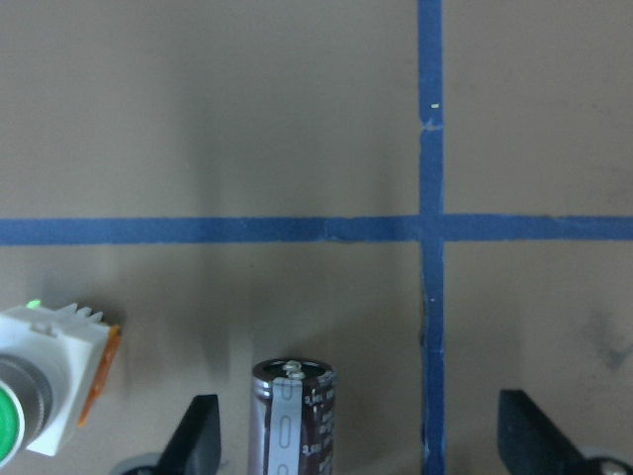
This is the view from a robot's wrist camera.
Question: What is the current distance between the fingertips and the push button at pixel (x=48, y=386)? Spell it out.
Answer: ten centimetres

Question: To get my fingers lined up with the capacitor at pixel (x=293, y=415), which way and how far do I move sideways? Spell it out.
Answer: left: two centimetres

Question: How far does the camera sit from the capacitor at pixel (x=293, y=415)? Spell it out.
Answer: fifteen centimetres

